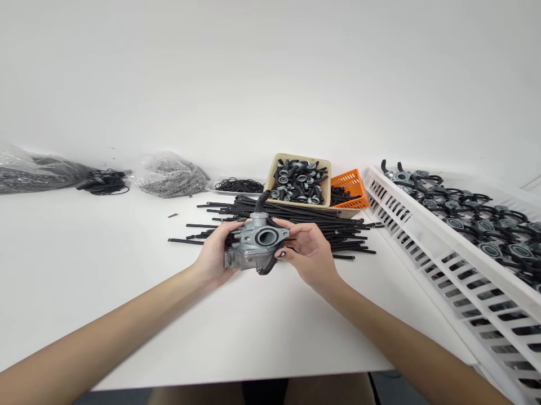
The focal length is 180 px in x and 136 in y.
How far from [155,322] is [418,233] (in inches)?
16.62

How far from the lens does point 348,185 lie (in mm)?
485

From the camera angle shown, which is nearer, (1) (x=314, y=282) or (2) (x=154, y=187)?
(1) (x=314, y=282)

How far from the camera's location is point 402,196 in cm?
33.8

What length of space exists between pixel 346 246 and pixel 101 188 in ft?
1.966

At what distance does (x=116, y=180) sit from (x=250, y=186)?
333 mm

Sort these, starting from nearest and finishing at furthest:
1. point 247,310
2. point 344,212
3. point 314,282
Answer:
point 314,282, point 247,310, point 344,212

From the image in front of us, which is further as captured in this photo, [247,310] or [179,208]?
[179,208]

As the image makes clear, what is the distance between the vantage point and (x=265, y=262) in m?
0.217

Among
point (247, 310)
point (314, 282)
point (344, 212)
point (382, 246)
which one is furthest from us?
point (344, 212)

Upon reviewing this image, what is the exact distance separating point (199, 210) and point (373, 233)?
1.348 ft

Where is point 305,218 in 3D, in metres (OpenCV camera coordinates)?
(0.074, 0.045, 0.368)

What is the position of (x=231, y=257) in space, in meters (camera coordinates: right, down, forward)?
(-0.048, 0.093, 0.235)

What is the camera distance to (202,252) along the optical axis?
0.222 metres

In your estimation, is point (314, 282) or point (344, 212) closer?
point (314, 282)

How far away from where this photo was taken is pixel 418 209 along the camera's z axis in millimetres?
298

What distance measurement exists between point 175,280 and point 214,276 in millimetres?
40

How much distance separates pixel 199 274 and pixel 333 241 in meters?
0.261

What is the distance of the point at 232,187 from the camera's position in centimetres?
50.4

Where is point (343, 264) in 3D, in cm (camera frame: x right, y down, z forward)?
(13.7, 15.3, 32.0)

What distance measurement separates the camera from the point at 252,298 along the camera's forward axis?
0.827ft

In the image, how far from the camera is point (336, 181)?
0.495m

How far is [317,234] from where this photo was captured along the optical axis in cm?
24.1
